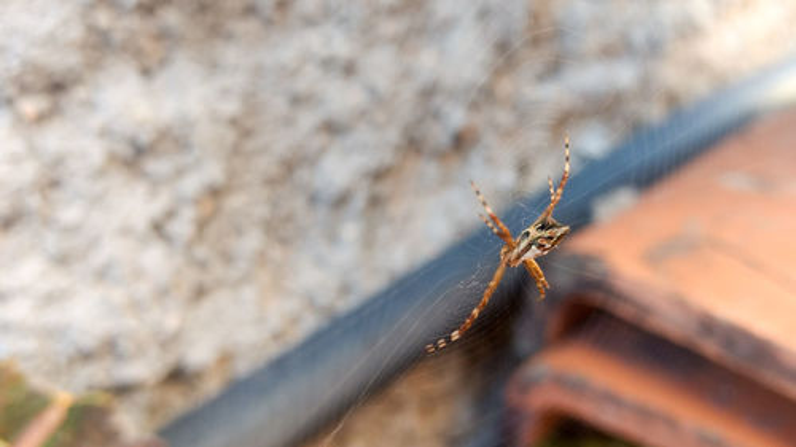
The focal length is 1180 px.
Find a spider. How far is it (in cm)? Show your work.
Pixel: (518, 248)
Edges: (432, 352), (569, 139)
Size in the image = sqrt((569 - 432)^2 + (352 - 139)^2) = 253 px
Physical size: about 3.9 cm
Distance = focal length * physical size / size in the image = 1180 * 3.9 / 253 = 18.2 cm
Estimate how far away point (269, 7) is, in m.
0.187
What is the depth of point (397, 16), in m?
0.201
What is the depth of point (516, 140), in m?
0.226
